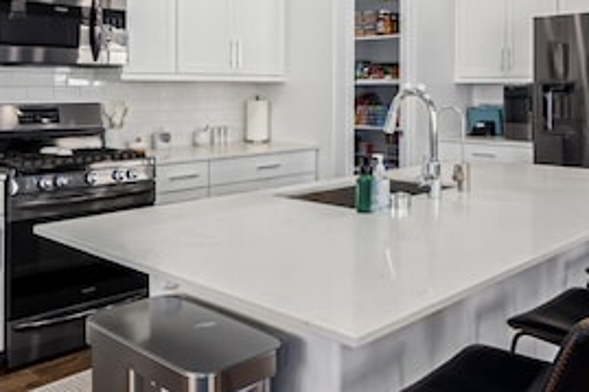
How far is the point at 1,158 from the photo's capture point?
3.51 metres

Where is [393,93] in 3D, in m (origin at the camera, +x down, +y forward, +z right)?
(-0.83, 5.43, 0.79)

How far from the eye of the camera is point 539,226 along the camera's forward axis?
208 cm

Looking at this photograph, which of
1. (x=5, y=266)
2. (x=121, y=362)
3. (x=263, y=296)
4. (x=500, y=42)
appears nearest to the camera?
(x=263, y=296)

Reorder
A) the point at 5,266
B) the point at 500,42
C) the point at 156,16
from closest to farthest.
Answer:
1. the point at 5,266
2. the point at 156,16
3. the point at 500,42

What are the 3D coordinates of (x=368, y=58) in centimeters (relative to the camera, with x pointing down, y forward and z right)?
(-114, 551, 61)

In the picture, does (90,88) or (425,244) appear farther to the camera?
(90,88)

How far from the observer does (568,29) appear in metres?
4.36

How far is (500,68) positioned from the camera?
523 centimetres

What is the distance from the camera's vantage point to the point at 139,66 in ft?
13.1

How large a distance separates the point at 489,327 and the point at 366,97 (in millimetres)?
3296

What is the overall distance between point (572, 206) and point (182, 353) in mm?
1445

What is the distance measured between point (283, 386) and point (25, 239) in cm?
190

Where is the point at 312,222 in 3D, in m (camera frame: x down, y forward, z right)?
(0.07, 2.18, 0.06)

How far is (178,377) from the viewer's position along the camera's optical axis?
160cm

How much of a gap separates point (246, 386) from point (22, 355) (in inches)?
81.7

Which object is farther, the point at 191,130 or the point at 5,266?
the point at 191,130

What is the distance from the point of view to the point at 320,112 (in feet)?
15.0

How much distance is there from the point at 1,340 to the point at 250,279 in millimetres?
2180

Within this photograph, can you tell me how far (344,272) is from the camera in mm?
1625

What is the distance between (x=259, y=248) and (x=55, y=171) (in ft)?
6.01

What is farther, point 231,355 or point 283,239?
point 283,239

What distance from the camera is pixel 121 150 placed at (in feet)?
13.2
